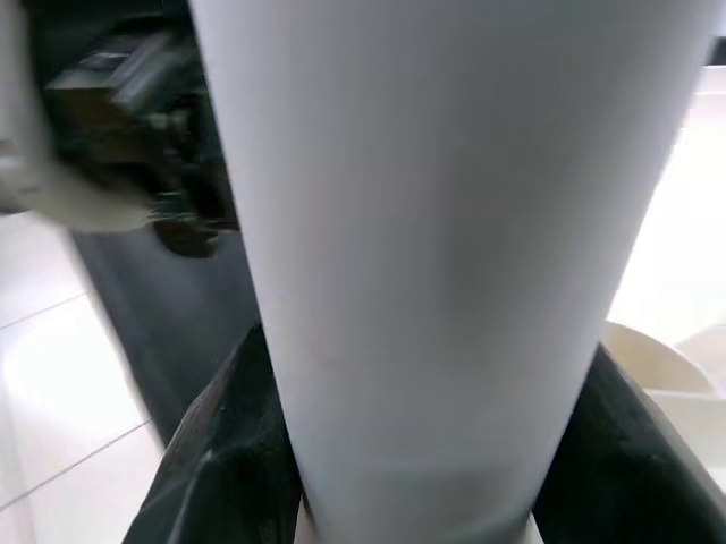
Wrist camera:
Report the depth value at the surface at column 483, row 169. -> Approximately 4.7 centimetres
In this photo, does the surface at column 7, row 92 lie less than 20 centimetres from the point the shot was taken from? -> Yes
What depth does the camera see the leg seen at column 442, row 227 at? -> Approximately 5.0 centimetres
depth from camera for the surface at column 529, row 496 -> Approximately 6.2 centimetres
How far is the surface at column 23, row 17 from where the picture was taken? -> Approximately 8.1 centimetres
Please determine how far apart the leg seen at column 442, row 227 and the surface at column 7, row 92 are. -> Approximately 8.5 centimetres
